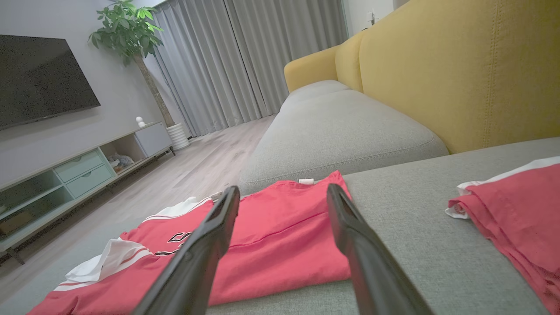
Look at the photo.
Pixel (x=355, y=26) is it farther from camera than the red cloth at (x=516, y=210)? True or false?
True.
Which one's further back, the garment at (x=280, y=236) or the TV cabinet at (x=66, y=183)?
The TV cabinet.
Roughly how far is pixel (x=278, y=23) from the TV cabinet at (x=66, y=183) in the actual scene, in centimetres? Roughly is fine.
316 cm.
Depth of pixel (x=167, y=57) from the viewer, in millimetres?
3432 mm.
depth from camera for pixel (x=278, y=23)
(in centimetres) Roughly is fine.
309 cm.
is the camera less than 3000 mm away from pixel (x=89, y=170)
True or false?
True.
